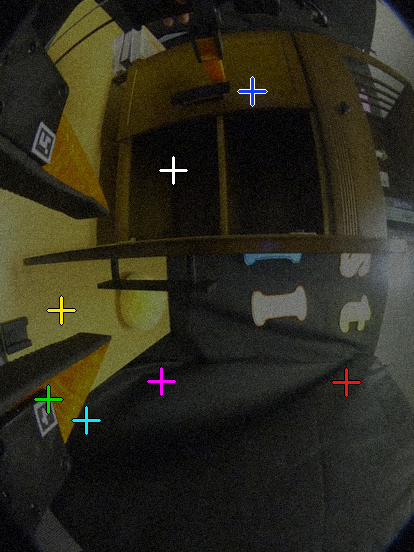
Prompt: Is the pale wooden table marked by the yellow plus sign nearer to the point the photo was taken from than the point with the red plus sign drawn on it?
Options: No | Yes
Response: Yes

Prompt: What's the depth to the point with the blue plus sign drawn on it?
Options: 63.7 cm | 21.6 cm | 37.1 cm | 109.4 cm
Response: 37.1 cm

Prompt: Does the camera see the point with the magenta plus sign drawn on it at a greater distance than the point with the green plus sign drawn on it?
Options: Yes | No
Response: Yes

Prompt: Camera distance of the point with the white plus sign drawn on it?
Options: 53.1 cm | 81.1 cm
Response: 81.1 cm

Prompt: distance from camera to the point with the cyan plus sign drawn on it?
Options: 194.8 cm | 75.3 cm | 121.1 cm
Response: 75.3 cm

